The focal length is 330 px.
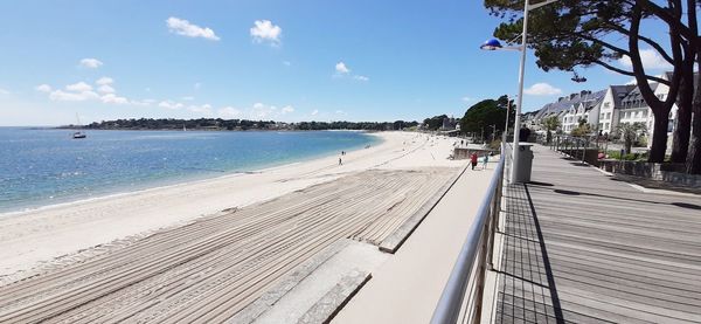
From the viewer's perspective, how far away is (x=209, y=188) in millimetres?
25844

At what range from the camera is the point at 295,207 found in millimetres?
12828

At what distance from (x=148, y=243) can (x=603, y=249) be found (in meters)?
10.7

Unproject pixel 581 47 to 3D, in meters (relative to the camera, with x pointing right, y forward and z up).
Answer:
(9.31, 13.23, 4.62)

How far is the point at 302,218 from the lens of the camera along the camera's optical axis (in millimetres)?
11000

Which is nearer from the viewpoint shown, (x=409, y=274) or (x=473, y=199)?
(x=409, y=274)

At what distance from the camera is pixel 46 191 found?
27047mm

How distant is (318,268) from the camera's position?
18.4ft

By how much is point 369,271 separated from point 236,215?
8705 mm

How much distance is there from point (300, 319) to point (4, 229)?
60.4ft

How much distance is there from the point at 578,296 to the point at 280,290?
379 cm

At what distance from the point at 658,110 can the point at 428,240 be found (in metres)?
12.7

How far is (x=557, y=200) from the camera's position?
21.5 feet

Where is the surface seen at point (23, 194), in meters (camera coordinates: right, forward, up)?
(-25.47, 25.59, -2.55)

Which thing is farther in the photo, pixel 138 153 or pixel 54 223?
pixel 138 153

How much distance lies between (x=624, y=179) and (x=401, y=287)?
28.1 feet

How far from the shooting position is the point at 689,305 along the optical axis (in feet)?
9.38

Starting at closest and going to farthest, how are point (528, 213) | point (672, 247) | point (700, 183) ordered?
point (672, 247), point (528, 213), point (700, 183)

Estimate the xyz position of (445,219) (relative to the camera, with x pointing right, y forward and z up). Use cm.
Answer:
(213, 733, -128)

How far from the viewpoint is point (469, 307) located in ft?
10.5

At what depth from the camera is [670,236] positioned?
454 centimetres

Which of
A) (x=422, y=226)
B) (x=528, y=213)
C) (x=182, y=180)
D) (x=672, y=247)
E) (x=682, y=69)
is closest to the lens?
(x=672, y=247)

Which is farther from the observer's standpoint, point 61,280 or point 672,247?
point 61,280
